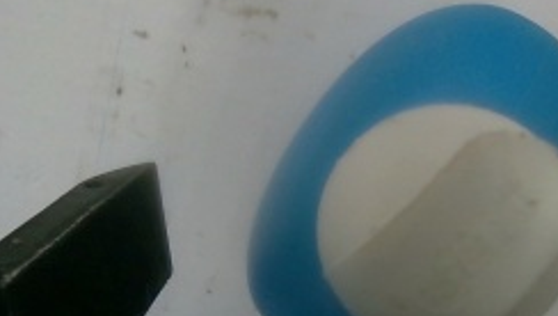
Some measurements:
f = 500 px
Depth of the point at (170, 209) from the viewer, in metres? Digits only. 0.276
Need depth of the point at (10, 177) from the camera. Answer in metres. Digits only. 0.296
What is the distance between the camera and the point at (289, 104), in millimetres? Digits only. 253
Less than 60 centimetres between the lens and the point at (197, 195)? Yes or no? yes
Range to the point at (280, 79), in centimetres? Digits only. 25.3
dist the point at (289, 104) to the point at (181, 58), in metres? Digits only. 0.060
